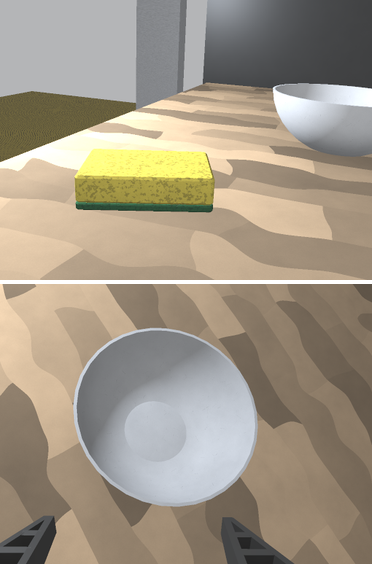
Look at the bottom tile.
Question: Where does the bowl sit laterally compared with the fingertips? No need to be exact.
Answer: Right by 18 mm

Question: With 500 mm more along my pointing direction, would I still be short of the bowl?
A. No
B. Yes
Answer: A

